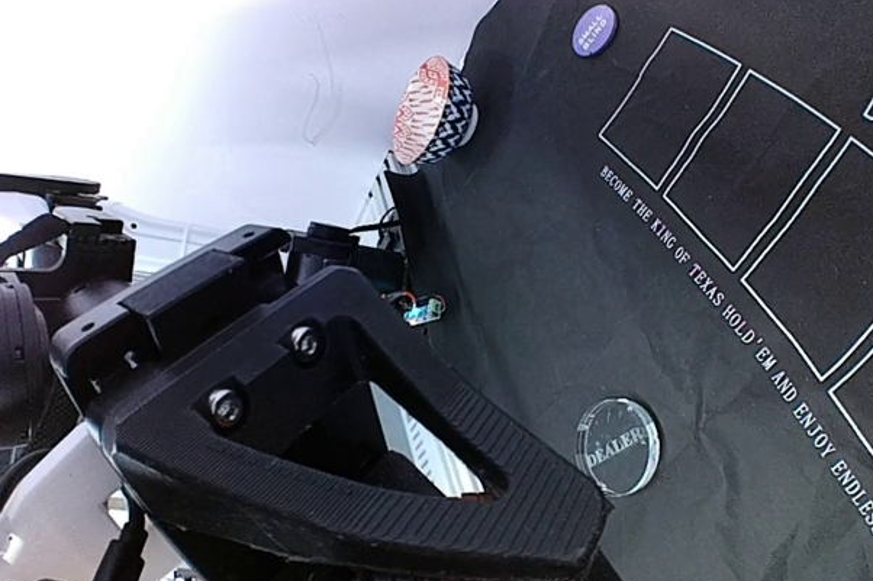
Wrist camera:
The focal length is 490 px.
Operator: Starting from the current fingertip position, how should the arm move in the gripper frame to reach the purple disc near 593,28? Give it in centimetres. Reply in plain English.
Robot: In the end effector's own frame, reaching the purple disc near 593,28 takes a move of 10.1 cm right, 12.4 cm up and 33.6 cm forward.
